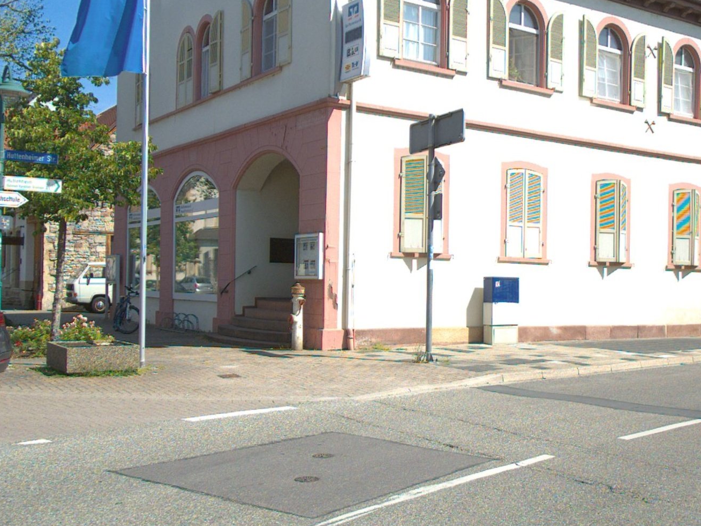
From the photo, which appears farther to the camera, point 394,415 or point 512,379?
point 512,379

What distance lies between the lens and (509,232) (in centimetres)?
1891

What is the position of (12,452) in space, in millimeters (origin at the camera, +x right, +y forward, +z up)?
(-2910, 7668, -1558)

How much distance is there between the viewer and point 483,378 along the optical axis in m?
12.8

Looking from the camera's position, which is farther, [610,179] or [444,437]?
[610,179]

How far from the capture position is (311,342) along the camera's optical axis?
16836 millimetres

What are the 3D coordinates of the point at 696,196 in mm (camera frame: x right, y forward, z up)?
(9039, 22079, 1647)

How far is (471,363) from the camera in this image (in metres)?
14.7

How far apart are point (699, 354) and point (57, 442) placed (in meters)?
13.8

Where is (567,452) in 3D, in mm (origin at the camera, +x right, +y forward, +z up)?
(1995, 7823, -1663)

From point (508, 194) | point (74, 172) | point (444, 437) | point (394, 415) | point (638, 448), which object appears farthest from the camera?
point (508, 194)

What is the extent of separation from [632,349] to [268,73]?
32.1ft

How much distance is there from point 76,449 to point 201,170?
14681 millimetres

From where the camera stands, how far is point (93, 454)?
24.6ft

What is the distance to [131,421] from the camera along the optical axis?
9.40 meters

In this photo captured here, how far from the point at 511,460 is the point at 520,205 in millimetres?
12170

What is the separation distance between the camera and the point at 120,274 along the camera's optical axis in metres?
27.2

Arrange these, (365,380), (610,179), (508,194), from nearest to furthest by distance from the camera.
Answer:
1. (365,380)
2. (508,194)
3. (610,179)

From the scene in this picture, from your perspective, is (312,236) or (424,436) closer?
(424,436)

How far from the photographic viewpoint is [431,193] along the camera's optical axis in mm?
14447

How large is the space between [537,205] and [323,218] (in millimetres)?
5482

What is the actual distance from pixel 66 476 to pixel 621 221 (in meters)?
16.5

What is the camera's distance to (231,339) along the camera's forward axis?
1859 centimetres
